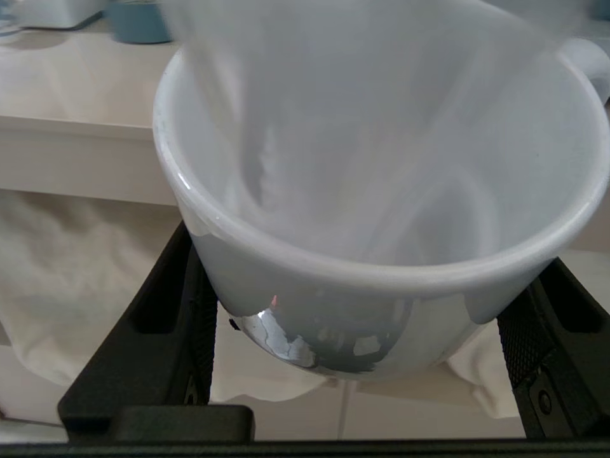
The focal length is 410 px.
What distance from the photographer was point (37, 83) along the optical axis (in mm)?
487

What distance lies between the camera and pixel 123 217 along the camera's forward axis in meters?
0.729

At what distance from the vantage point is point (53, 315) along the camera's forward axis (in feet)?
2.585

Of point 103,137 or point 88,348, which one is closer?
point 103,137

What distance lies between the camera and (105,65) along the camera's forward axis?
0.527 meters

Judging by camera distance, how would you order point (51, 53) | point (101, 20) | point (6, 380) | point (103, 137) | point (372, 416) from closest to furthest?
point (103, 137), point (51, 53), point (101, 20), point (372, 416), point (6, 380)

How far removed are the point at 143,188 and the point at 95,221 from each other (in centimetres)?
32.5

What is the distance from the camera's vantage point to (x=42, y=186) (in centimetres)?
49.4

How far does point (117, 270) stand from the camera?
732 mm

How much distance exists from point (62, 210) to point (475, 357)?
2.607 ft

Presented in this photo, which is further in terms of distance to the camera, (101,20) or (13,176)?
(101,20)

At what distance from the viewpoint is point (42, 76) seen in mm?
503

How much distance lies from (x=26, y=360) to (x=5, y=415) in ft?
1.337

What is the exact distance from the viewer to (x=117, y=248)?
0.717 metres

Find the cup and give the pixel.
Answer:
(385, 191)

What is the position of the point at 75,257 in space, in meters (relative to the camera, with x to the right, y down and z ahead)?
(-0.407, 0.051, 0.750)

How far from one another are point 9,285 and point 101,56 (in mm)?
487

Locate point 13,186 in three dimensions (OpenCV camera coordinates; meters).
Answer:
(-0.347, -0.050, 0.502)
